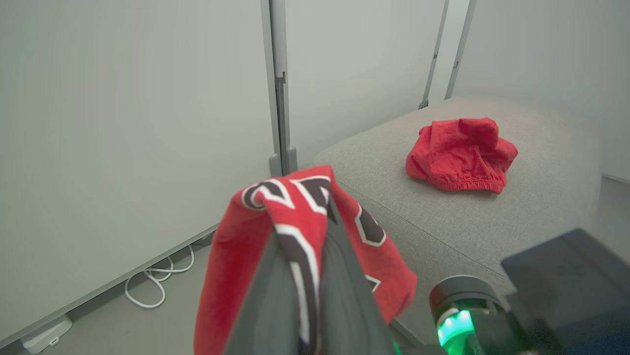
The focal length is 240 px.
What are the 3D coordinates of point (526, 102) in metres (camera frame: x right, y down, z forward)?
(0.829, -0.266, 0.913)

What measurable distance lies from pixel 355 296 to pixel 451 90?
1.637m

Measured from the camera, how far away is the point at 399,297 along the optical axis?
0.552 feet

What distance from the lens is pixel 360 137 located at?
669 millimetres

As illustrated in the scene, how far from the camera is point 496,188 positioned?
1.322 ft

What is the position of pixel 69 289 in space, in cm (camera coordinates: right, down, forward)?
(-58.1, 28.1, 52.9)

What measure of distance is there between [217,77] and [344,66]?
491 mm

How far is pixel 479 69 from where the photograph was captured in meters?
1.241

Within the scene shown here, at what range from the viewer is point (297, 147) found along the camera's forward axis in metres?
0.904

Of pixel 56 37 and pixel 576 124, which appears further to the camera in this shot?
pixel 576 124

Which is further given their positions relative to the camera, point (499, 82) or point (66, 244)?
point (499, 82)

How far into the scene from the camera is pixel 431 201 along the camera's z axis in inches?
16.72

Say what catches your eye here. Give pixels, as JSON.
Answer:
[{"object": "red jersey", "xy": [231, 266]}]

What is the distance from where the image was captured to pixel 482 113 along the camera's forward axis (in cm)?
77.3

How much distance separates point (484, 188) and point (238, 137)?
61.0 centimetres

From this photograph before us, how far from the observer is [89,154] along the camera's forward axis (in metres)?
0.473

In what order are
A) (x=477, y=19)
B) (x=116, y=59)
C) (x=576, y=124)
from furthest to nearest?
(x=477, y=19), (x=576, y=124), (x=116, y=59)

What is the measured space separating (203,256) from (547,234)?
0.839 meters
